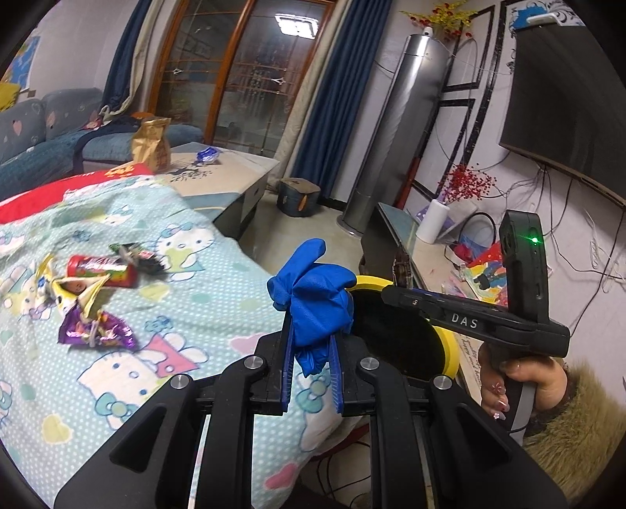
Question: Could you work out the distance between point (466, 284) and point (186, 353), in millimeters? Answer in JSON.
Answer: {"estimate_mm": 931}

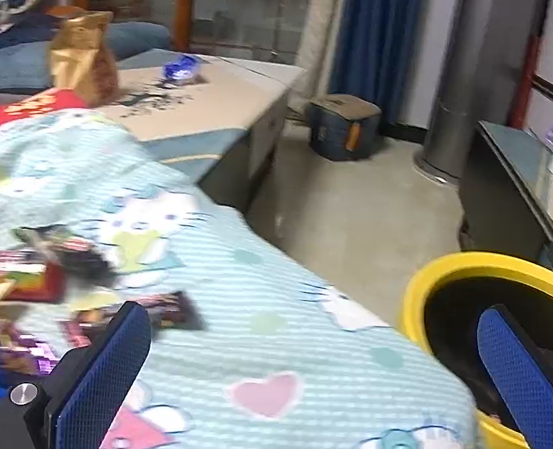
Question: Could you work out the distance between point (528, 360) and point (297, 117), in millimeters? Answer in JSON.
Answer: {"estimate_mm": 2128}

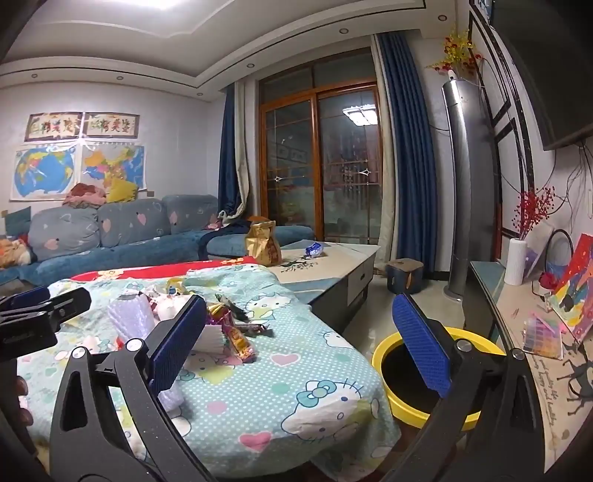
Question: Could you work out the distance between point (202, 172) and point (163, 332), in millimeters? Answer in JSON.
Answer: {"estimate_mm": 3783}

